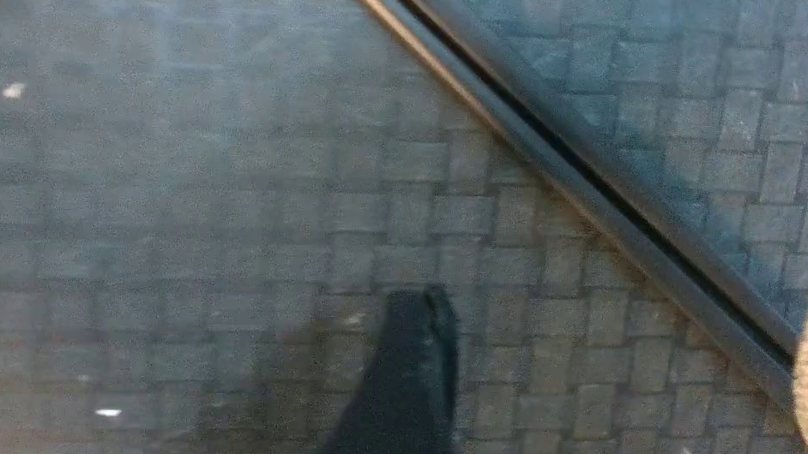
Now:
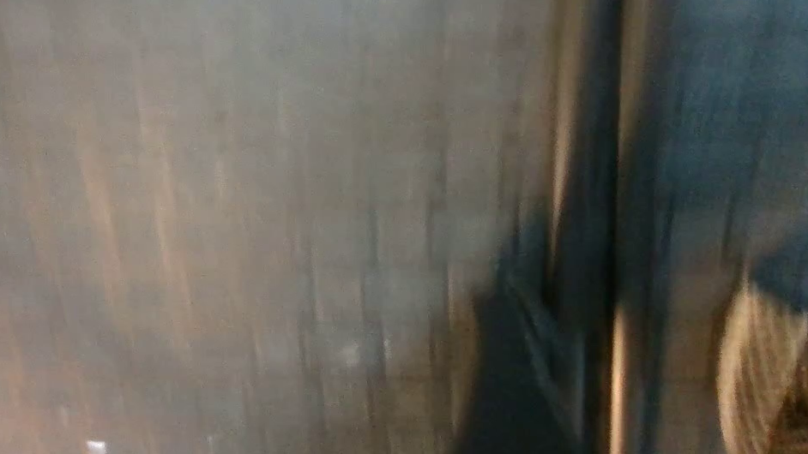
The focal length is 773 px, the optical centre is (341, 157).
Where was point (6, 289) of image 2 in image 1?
[59, 257]
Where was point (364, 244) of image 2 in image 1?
[376, 225]
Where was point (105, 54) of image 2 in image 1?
[194, 56]
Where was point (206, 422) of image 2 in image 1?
[219, 387]
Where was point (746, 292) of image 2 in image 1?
moved
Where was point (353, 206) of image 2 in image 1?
[372, 193]
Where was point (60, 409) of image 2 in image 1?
[84, 376]
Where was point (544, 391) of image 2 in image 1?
on the gripper
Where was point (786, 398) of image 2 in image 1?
on the gripper
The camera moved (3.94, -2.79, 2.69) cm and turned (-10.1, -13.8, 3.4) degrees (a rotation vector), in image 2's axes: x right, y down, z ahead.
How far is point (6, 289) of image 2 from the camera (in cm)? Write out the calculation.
In image 1: (59, 257)
Lens distortion: small
With the camera's turn undone = (59, 257) rotated by (10.1, 13.8, -3.4) degrees = (260, 128)
Shift in x = 260 − 6 = 254 px
Pixels from centre = 260 − 341 = -81 px
Depth = (focal length × move right − pixels from centre × move ahead) / shift = (773 × 3.94 − (-81) × 2.69) / 254 = (3045.62 − (-217.89)) / 254 = 3263.51 / 254 = 12.8 cm
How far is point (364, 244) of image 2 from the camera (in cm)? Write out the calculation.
In image 1: (376, 225)
Lens distortion: small
With the camera's turn undone = (376, 225) rotated by (10.1, 13.8, -3.4) degrees = (569, 80)
Shift in x = 569 − 364 = 205 px
Pixels from centre = 569 − 341 = 228 px
Depth = (focal length × move right − pixels from centre × move ahead) / shift = (773 × 3.94 − 228 × 2.69) / 205 = (3045.62 − 613.32) / 205 = 2432.3 / 205 = 11.9 cm
